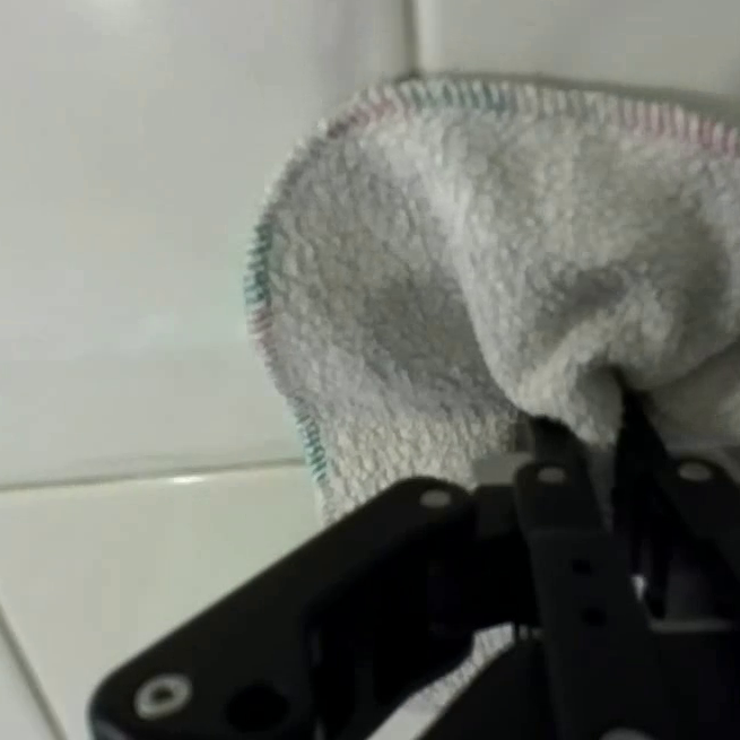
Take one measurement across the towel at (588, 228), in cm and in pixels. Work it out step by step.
True size ≈ 6.2 cm
Endpoints: (579, 91), (604, 455)
Apparent size = √((604 - 579)² + (455 - 91)²) = 365 px
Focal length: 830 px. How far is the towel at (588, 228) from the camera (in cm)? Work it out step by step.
Distance = focal length × true size / apparent size = 830 × 6.2 / 365 = 14.1 cm
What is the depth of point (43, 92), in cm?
13.8
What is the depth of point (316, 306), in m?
0.150
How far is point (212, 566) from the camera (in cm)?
19.7
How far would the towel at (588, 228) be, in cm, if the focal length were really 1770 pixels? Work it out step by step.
Distance = focal length × true size / apparent size = 1770 × 6.2 / 365 = 30.1 cm
